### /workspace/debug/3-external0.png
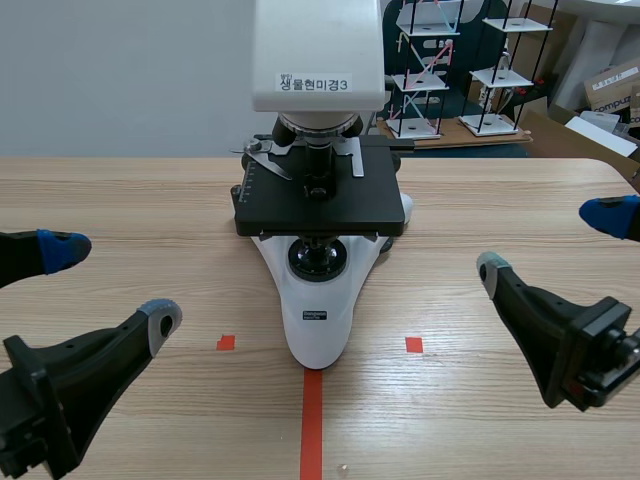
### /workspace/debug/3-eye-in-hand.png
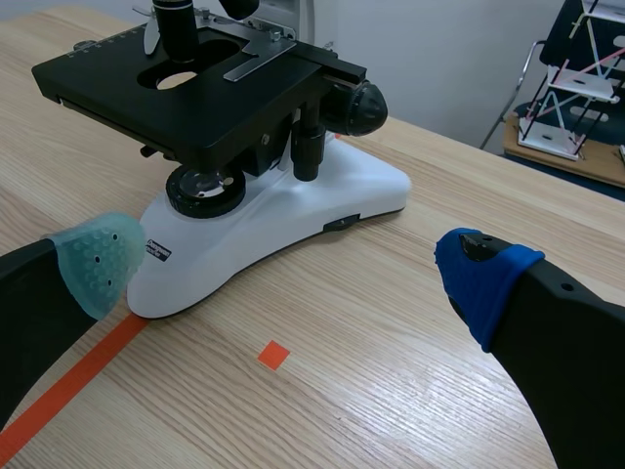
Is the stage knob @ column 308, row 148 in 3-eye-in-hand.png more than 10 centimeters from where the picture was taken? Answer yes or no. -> Yes.
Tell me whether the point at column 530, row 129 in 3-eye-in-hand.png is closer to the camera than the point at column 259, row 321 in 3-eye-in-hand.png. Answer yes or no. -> No.
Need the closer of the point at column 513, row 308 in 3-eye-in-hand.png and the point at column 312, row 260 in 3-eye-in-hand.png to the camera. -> The point at column 513, row 308 in 3-eye-in-hand.png.
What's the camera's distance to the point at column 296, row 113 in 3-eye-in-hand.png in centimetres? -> 31.2 centimeters.
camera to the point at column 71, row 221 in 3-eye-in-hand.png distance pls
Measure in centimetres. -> 39.1 centimeters.
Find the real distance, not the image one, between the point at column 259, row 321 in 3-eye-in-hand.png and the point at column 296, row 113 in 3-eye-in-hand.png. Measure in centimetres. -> 17.9 centimeters.
